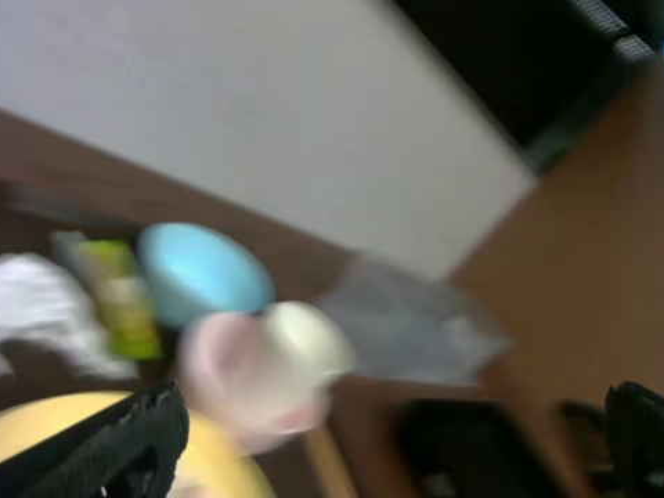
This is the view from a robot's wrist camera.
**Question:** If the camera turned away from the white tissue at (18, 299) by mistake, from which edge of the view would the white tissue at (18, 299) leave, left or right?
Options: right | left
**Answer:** left

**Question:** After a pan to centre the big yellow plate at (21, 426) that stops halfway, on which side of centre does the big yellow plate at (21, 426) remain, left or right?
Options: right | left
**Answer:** left

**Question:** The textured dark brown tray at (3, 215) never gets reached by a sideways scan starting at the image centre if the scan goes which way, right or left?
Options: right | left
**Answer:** right

